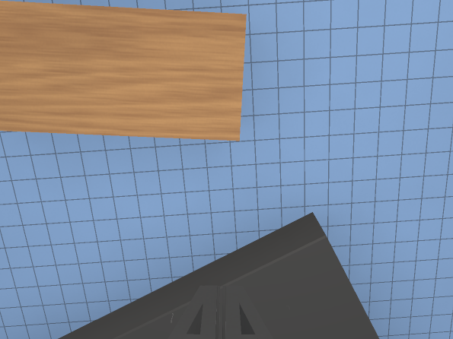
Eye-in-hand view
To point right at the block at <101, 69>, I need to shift 1.7 inches to the left and 2.4 inches up.
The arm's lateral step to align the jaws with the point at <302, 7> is 1.4 inches to the right.
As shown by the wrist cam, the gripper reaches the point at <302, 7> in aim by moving up.
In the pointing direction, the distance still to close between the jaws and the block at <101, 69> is 2.3 inches.
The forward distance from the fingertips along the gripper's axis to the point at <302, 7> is 3.4 inches.
